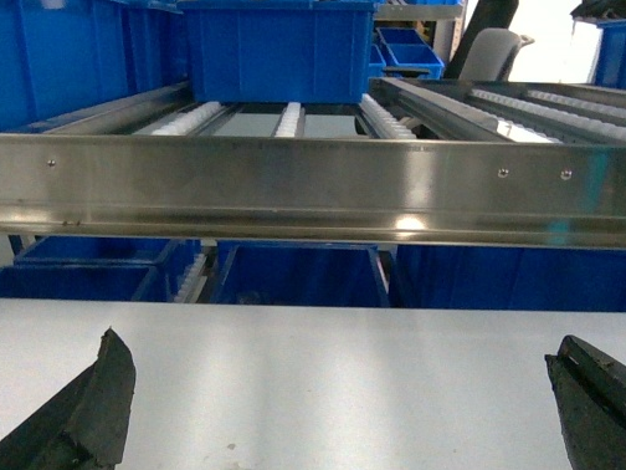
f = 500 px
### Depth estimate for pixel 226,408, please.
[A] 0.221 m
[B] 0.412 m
B

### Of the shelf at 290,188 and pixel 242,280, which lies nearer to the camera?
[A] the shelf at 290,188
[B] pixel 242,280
A

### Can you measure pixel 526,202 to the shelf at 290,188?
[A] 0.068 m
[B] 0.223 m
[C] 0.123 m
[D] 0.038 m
B

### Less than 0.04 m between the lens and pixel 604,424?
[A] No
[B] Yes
A

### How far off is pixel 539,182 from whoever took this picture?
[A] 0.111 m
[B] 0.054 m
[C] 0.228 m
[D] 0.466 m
D

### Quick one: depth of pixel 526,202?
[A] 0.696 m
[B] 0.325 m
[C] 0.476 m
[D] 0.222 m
C

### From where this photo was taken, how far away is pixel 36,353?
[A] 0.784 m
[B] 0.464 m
B

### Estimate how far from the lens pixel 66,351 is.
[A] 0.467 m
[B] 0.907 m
A

